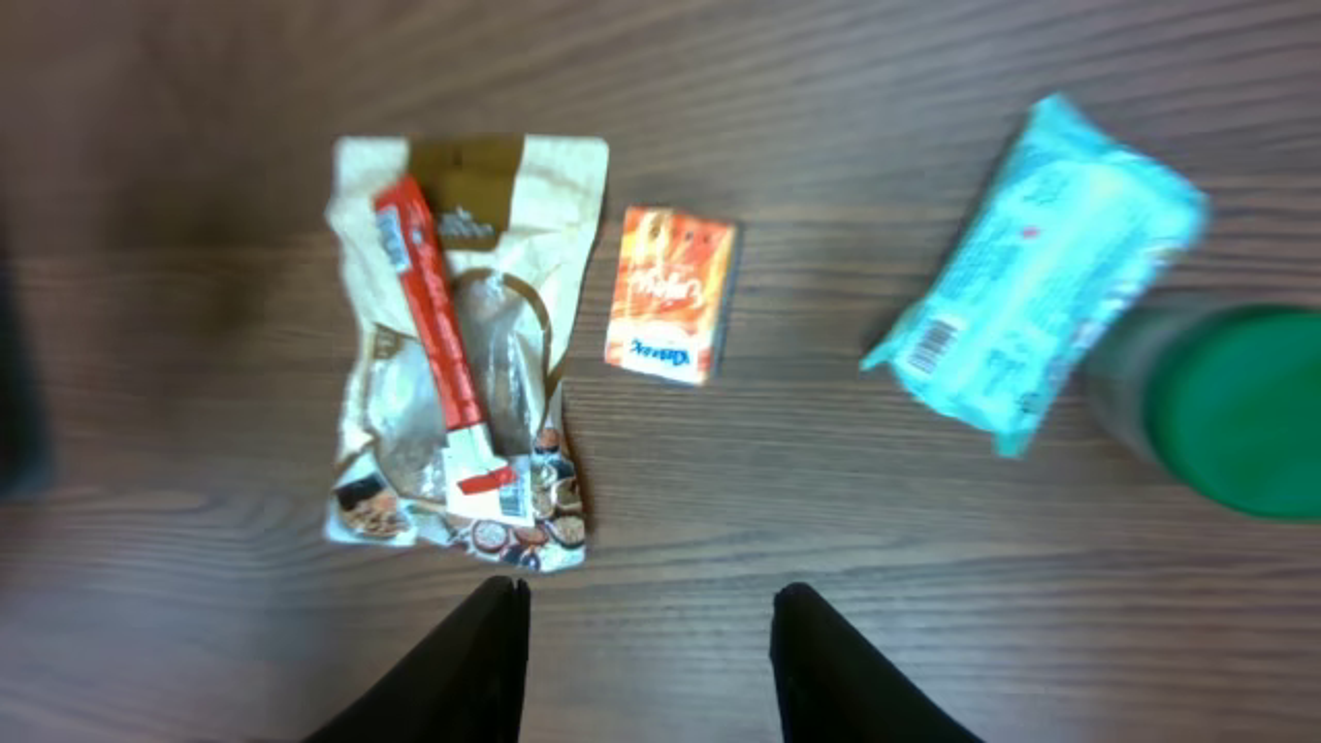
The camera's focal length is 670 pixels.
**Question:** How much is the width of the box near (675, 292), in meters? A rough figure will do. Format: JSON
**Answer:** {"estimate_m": 0.05}

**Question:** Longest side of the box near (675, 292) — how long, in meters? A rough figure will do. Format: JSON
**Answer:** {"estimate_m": 0.08}

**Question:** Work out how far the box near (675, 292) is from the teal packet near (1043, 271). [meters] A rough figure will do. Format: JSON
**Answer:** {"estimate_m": 0.15}

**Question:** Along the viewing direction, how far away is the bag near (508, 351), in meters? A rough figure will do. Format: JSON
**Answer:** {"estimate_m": 0.34}

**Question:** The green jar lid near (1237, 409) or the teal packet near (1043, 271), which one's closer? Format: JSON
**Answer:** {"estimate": "green jar lid"}

